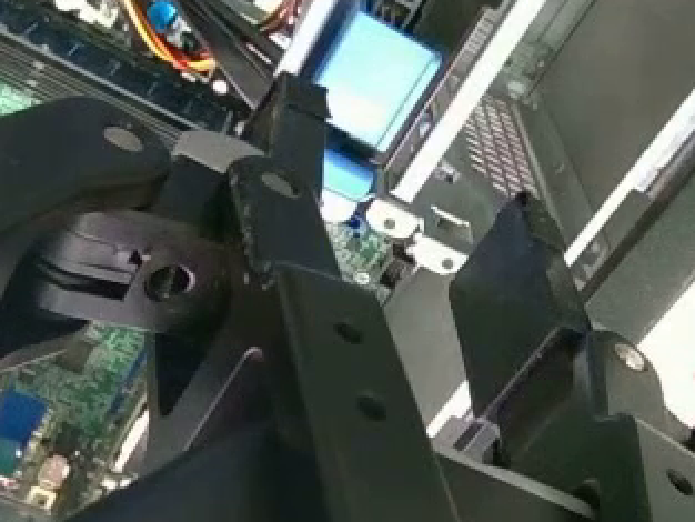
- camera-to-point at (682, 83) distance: 0.238 metres
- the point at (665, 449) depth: 0.098 metres
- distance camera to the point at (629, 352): 0.124 metres
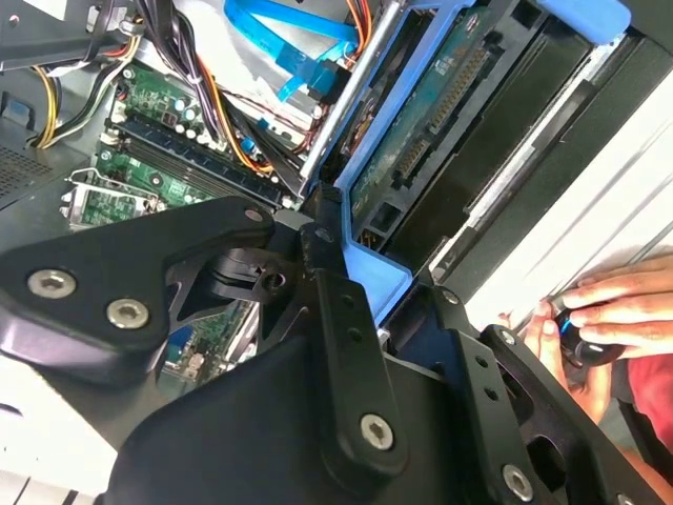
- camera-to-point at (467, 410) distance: 0.077 metres
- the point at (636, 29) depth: 0.152 metres
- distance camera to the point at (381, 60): 0.186 metres
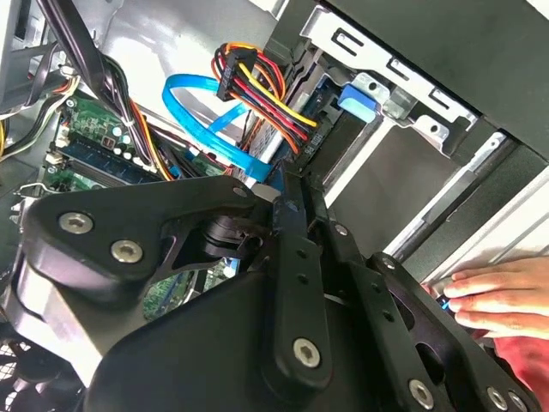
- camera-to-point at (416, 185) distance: 0.205 metres
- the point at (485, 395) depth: 0.075 metres
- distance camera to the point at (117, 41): 0.279 metres
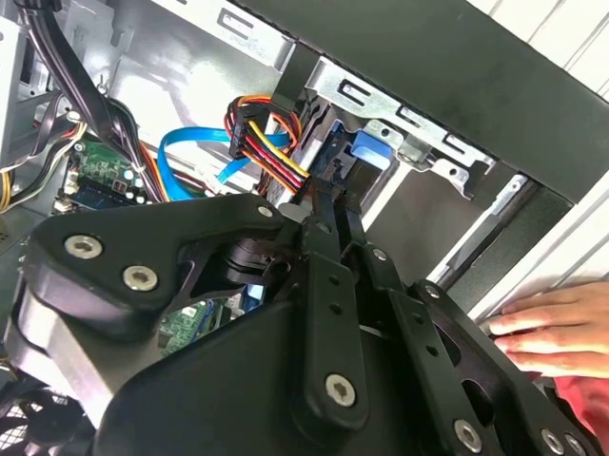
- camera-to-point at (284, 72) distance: 0.134 metres
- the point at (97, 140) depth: 0.305 metres
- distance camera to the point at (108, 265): 0.068 metres
